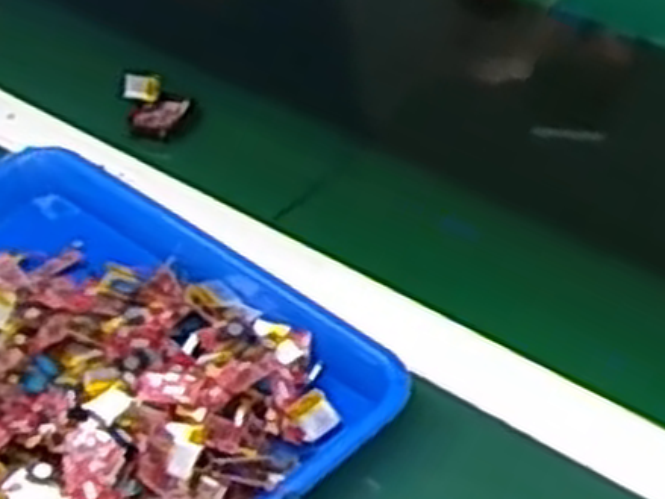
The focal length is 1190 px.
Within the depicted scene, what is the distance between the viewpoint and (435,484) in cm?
54.9

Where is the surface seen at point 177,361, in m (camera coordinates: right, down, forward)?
(-0.072, 0.054, 0.577)

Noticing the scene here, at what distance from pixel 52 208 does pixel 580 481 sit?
0.379 metres

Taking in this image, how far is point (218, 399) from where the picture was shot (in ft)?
1.897

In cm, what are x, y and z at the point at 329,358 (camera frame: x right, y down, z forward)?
(-0.1, 5.6, 61.9)

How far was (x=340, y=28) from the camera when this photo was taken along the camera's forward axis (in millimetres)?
2299

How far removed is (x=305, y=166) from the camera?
2.383 ft

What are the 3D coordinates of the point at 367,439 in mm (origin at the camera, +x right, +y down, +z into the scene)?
(17, 90, 566)

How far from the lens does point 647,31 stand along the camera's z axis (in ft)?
3.281

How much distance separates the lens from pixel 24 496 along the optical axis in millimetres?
537

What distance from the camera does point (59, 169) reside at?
0.762m

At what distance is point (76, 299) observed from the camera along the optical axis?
2.137 ft

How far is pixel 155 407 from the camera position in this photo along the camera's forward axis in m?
0.565
